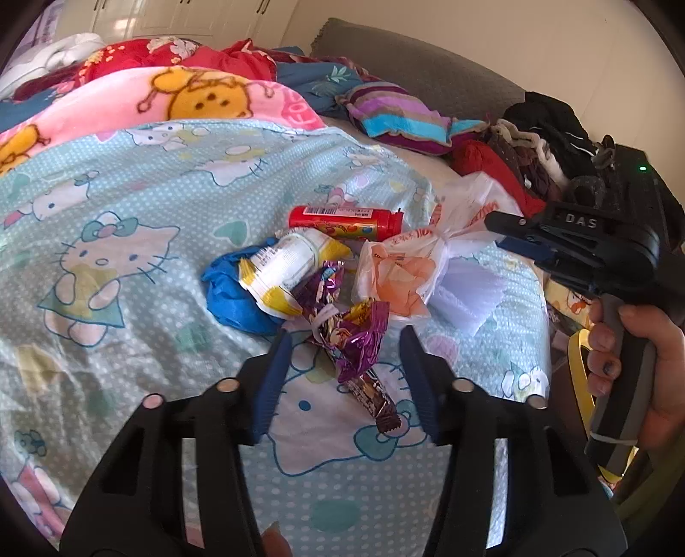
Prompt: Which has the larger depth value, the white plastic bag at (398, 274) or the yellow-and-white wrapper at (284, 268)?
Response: The white plastic bag

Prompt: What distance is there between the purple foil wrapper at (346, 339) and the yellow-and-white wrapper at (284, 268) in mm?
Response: Around 49 mm

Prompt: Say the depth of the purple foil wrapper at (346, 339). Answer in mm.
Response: Around 125 mm

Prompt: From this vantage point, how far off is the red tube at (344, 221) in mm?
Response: Around 203 mm

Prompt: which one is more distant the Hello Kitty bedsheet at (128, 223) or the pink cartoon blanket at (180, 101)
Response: The pink cartoon blanket

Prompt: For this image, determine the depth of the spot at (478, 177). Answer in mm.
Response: Around 198 mm

